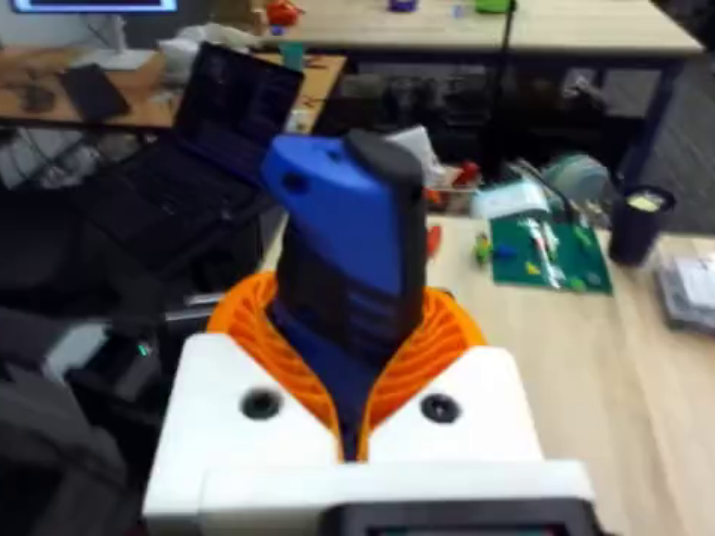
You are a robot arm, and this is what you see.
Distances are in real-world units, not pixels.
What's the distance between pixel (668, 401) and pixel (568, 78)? 2531 mm.
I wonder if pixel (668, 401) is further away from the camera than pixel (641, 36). No.
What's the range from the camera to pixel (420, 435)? 135 mm.
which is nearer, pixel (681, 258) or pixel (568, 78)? Pixel (681, 258).
